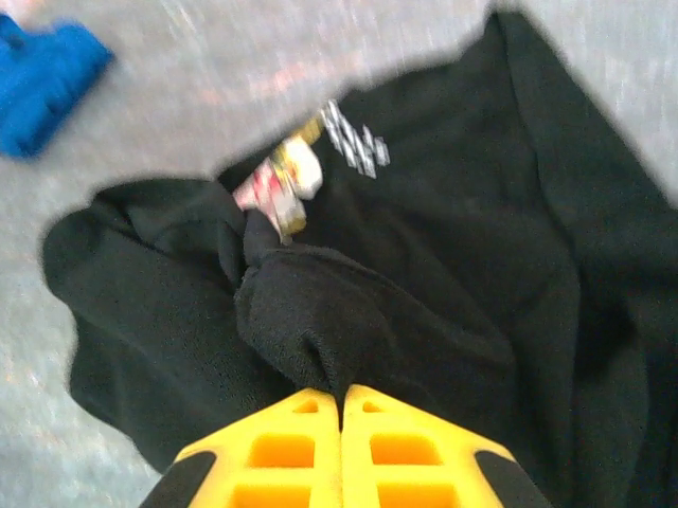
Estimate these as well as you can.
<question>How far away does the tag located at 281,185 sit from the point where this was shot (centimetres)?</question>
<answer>Approx. 30.1 centimetres</answer>
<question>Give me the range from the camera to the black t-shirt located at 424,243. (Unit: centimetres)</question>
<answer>Approx. 26.2 centimetres</answer>
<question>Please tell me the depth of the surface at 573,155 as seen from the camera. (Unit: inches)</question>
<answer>Approx. 10.8 inches</answer>
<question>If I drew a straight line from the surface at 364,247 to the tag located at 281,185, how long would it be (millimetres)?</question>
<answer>Approx. 84 millimetres</answer>
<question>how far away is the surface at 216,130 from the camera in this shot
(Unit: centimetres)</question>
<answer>Approx. 39.0 centimetres</answer>
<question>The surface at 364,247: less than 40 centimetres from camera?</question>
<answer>Yes</answer>
